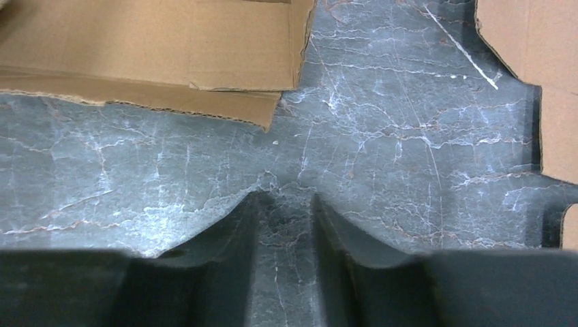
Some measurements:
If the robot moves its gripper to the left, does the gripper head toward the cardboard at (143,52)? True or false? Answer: true
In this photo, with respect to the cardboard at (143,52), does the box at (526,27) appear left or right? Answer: right
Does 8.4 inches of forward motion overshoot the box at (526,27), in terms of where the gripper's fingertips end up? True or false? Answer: true
